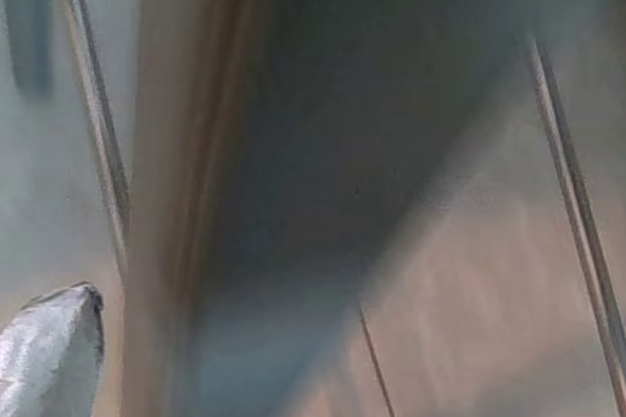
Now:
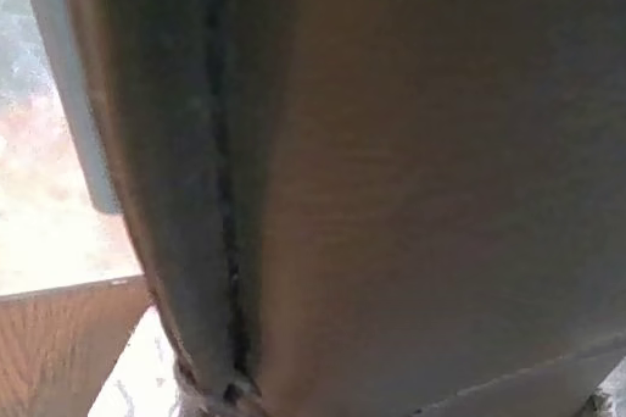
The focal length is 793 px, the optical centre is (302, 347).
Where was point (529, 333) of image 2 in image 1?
moved
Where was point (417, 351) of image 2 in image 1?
moved
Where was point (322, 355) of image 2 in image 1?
moved
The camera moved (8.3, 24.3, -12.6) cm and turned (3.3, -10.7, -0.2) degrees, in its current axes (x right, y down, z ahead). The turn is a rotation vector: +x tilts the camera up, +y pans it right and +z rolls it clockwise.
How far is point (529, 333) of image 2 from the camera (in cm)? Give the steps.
Same point in image 1: it moved, so can't triangulate
Depth ≈ 7.0 cm
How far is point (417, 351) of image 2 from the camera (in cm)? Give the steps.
Same point in image 1: it moved, so can't triangulate
Depth ≈ 7.0 cm
